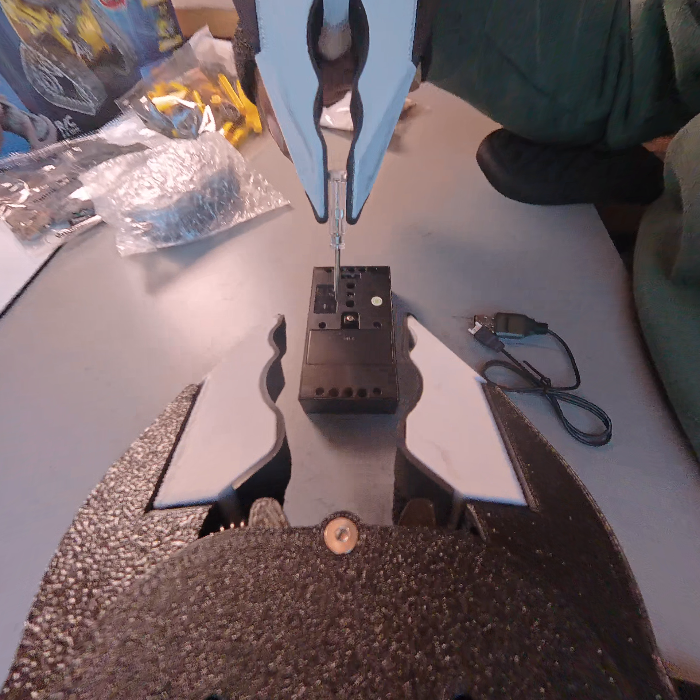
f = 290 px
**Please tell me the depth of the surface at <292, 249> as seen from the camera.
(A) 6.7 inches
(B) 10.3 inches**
(B)

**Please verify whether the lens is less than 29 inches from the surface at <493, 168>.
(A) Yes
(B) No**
(A)

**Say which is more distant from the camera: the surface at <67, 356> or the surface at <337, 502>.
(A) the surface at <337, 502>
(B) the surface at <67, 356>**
(B)

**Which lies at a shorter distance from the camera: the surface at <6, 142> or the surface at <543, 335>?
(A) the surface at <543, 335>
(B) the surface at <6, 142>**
(A)

